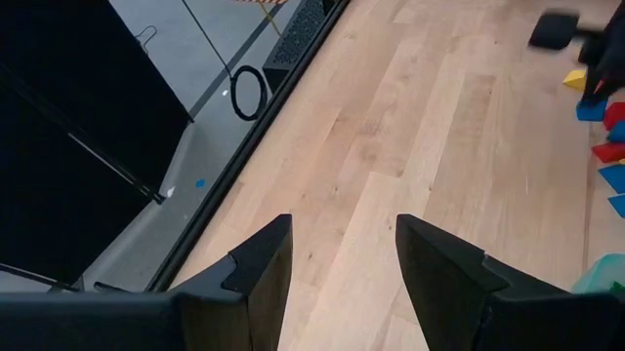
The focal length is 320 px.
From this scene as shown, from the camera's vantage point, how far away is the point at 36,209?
1.191m

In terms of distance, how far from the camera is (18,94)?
3.284 feet

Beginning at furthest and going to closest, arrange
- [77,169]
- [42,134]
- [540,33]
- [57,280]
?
[57,280], [77,169], [42,134], [540,33]

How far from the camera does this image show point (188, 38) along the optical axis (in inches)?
96.20

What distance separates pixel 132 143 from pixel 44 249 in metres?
0.550

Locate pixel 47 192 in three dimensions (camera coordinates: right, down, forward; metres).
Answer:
(-1.025, 0.053, 1.198)

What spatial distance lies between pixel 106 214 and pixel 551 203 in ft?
5.395

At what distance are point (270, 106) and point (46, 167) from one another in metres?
1.073

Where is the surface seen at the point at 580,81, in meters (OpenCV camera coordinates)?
(0.429, -0.158, 0.506)

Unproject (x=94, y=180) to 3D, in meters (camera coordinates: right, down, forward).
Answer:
(-0.936, 0.009, 1.328)

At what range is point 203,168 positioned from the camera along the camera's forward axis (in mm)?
1699

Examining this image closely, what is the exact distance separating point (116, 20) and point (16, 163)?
0.703 m

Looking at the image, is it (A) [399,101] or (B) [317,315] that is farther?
(A) [399,101]

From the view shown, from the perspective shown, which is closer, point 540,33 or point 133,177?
point 540,33

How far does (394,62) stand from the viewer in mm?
617

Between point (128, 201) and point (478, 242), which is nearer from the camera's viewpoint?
point (478, 242)

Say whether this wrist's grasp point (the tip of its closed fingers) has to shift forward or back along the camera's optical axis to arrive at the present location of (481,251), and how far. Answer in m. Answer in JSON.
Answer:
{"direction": "back", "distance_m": 0.033}

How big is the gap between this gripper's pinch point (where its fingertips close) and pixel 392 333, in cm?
32.4

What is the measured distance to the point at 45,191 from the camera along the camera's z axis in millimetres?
1190

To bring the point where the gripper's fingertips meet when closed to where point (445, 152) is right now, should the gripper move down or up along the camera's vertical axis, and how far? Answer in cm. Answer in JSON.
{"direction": "up", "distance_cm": 6.0}

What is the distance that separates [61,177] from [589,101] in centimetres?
156.9

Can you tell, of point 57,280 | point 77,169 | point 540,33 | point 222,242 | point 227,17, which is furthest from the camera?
point 227,17

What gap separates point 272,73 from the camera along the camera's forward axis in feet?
3.751

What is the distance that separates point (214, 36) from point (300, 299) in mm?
2445

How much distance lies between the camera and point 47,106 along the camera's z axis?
108.6 centimetres

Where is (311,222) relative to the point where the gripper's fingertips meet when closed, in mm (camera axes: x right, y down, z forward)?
(-16, 46, 362)

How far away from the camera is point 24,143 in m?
1.072
